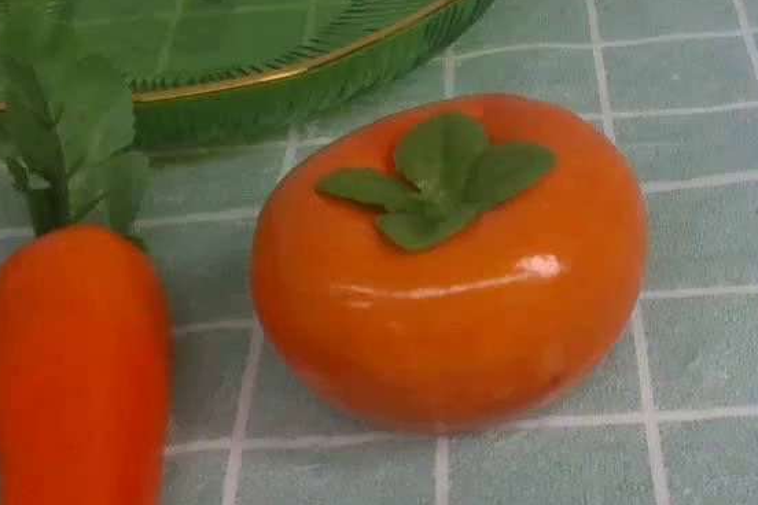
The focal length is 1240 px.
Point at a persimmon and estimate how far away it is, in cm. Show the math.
Location: (445, 271)
Opposite edges: (263, 329), (643, 202)
Size in pixels = √((643 - 263)² + (329 - 202)²) = 401 px
True size ≈ 8.7 cm
Distance = focal length · true size / size in pixels = 1240 · 8.7 / 401 = 26.9 cm
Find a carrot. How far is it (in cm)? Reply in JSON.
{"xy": [80, 350], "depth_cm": 26.5}
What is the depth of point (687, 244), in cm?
32.2
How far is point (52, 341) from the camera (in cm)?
26.7
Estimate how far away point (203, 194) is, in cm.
35.5
